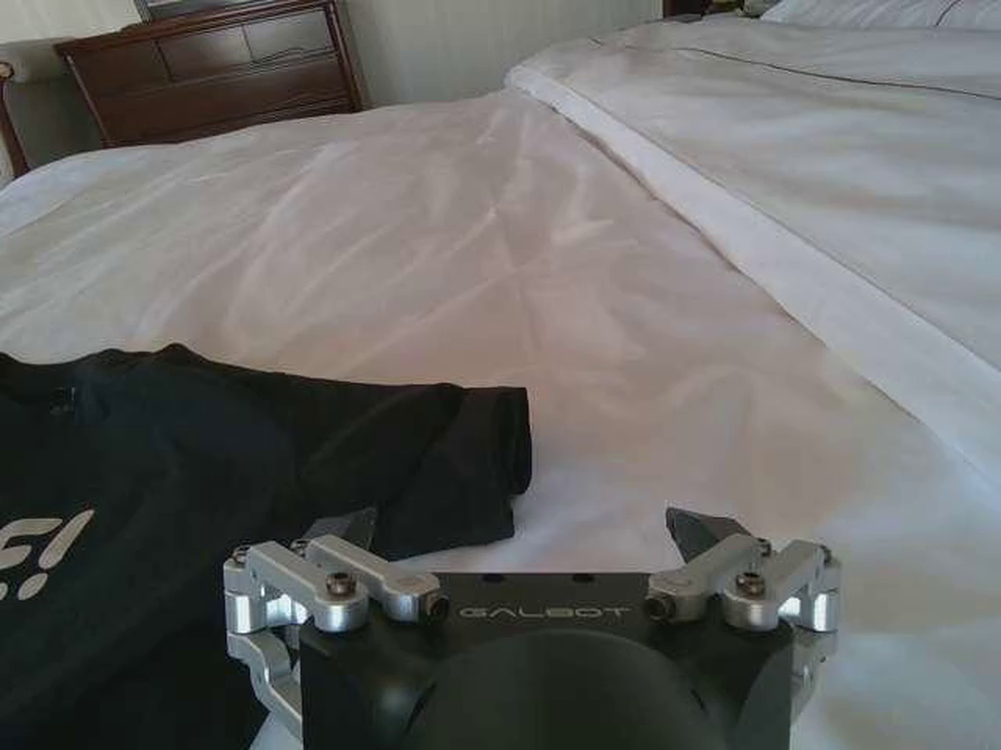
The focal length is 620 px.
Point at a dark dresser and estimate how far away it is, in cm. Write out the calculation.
Position in the image: (238, 66)
Endpoints: (85, 94), (345, 49)
Size in pixels = sqrt((345 - 85)^2 + (94 - 49)^2) = 264 px
Real size: about 111.0 cm
Depth = focal length * real size / size in pixels = 620 * 111.0 / 264 = 260.7 cm
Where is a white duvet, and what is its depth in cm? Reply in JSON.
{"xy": [480, 241], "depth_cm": 55.3}
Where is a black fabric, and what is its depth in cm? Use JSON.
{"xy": [196, 457], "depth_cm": 32.4}
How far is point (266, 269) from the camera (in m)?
0.577
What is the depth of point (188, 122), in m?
2.659
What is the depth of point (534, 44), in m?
3.055
